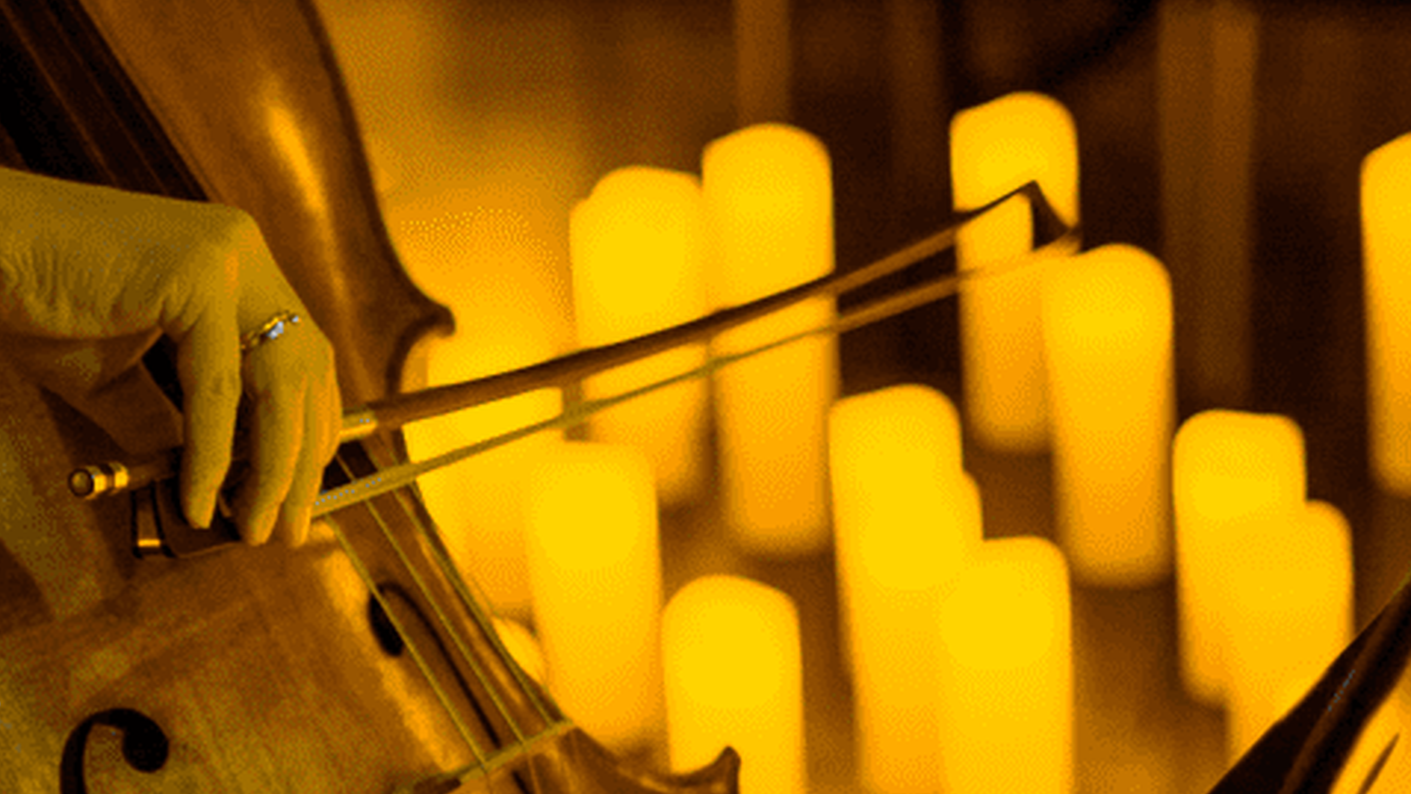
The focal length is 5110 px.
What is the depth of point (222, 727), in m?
1.666
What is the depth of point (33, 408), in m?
1.667
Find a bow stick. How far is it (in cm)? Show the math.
Location: (644, 346)
Edge pixels: (78, 494), (1075, 231)
Apparent size = √((1075 - 78)² + (494 - 231)²) = 1031 px
True size ≈ 35.3 cm
Depth = focal length × true size / apparent size = 5110 × 35.3 / 1031 = 175.0 cm
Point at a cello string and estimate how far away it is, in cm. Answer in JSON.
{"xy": [479, 757], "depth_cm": 171.2}
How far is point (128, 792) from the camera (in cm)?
164.0
